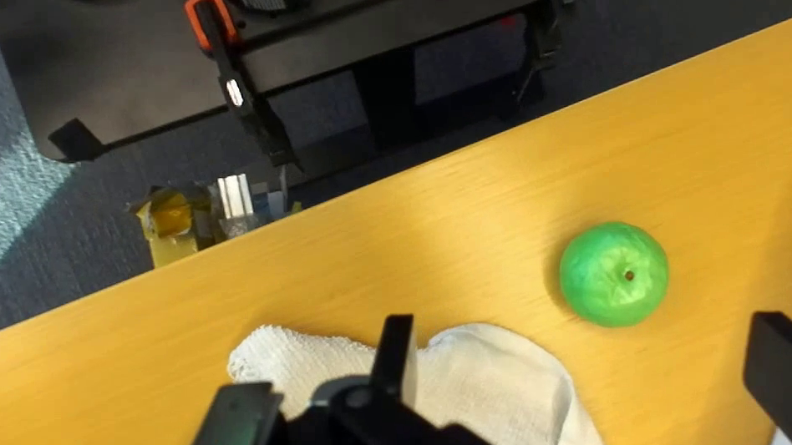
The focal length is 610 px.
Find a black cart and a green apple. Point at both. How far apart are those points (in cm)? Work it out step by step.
Black cart: at (125, 81), depth ≈ 47.1 cm
Green apple: at (615, 274), depth ≈ 43.1 cm
Gap in the image plane ≈ 39.6 cm
Depth gap = 47.1 - 43.1 = 4.0 cm
Total distance = √(gap in the image plane² + depth gap²) = √(39.6² + 4.0²) = 39.8 cm
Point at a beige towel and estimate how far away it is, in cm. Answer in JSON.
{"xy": [492, 390], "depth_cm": 47.0}
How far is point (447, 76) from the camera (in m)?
1.225
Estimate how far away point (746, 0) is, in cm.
133.9
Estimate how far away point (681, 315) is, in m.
0.495
